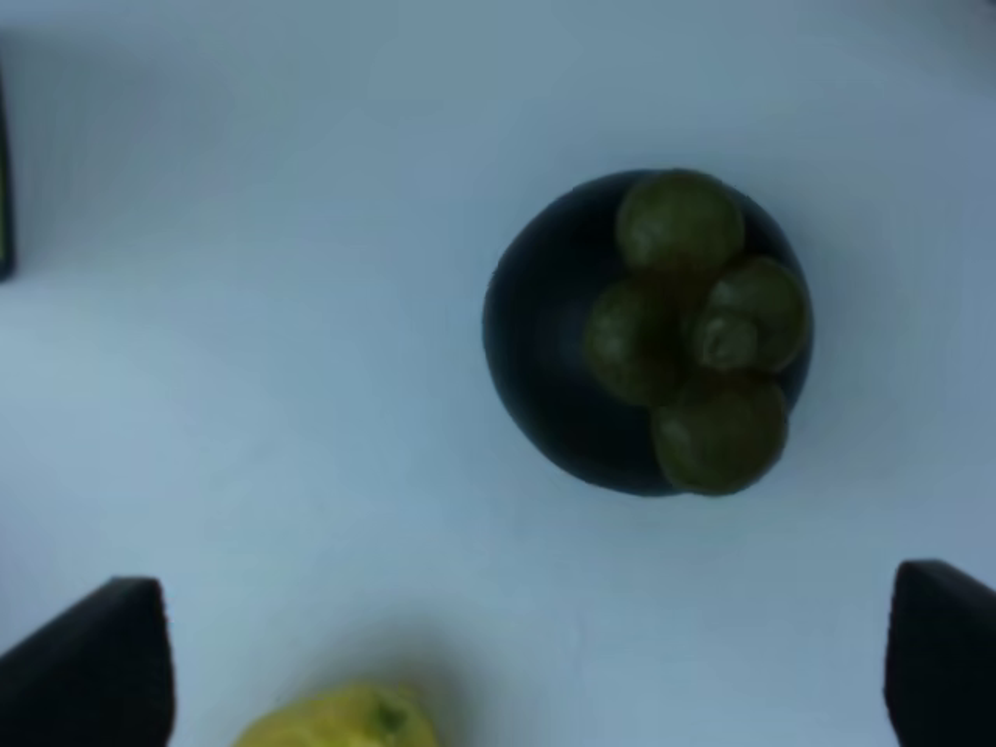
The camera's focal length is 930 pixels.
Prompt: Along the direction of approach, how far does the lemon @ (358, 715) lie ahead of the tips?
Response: 6.2 cm from the fingertips.

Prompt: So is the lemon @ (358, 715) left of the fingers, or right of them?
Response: The answer is left.

